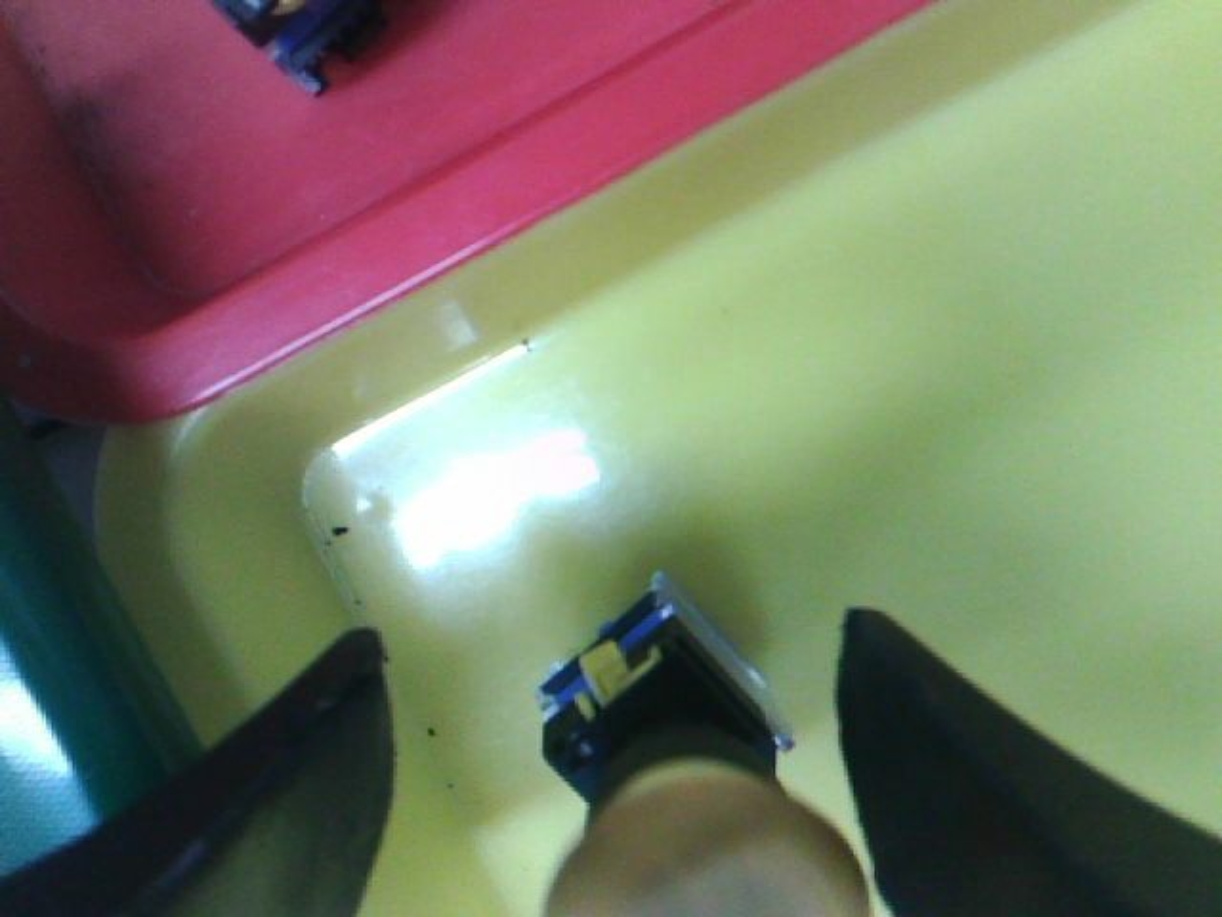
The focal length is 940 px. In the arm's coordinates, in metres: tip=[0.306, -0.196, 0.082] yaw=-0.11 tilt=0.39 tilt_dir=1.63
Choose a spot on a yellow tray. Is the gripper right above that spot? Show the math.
Yellow tray: at (881, 348)
Where the gripper would land: (639, 646)
Error right in the image ≈ 0.046 m
Error up in the image ≈ 0.049 m
Image right, in the arm's axes = (cos(yaw), sin(yaw)) = (cos(-0.11), sin(-0.11)) = (0.994, -0.110)
Image up, in the arm's axes = (-sin(yaw), cos(yaw)) = (0.110, 0.994)
Move = error right * image right + error up * image up = 0.046 * (0.994, -0.110) + 0.049 * (0.110, 0.994) = (0.051, 0.044) m
New position = tip + move = (0.306, -0.196) + (0.051, 0.044) = (0.357, -0.152) m
Length of the move = sqrt(0.051^2 + 0.044^2) = 0.067 m
Lined up (within 0.02 m)? 0.067 >= 0.02, so no
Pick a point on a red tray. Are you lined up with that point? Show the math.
Red tray: at (205, 218)
Where the gripper would land: (639, 646)
Error right in the image ≈ -0.085 m
Error up in the image ≈ 0.078 m
Image right, in the arm's axes = (cos(yaw), sin(yaw)) = (cos(-0.11), sin(-0.11)) = (0.994, -0.110)
Image up, in the arm's axes = (-sin(yaw), cos(yaw)) = (0.110, 0.994)
Move = error right * image right + error up * image up = -0.085 * (0.994, -0.110) + 0.078 * (0.110, 0.994) = (-0.076, 0.087) m
New position = tip + move = (0.306, -0.196) + (-0.076, 0.087) = (0.230, -0.109) m
Length of the move = sqrt((-0.076)^2 + 0.087^2) = 0.116 m
Lined up (within 0.02 m)? 0.116 >= 0.02, so no
